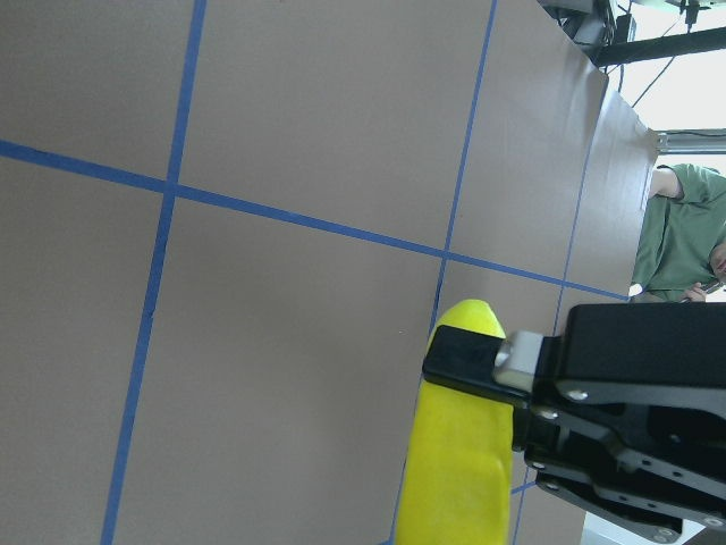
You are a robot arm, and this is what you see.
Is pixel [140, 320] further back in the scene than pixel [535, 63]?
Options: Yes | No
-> No
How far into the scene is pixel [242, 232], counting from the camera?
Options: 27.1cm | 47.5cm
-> 47.5cm
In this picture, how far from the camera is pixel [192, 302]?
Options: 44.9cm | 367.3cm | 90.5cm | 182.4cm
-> 44.9cm
